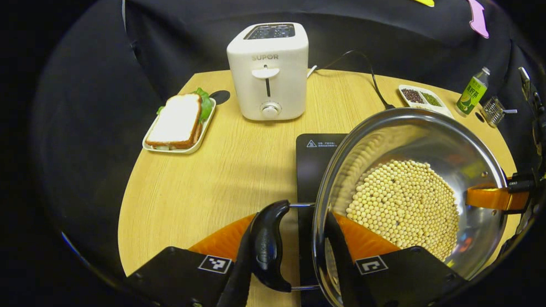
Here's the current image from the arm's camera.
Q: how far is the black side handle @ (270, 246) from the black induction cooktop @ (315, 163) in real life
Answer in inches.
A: 5.0
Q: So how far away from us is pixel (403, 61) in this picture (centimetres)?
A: 40.2
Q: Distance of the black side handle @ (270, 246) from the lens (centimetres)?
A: 10.0
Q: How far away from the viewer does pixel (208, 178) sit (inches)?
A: 9.8
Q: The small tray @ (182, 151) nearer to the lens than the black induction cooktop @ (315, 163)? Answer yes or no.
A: No.
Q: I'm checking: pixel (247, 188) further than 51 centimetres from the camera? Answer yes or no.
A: No.
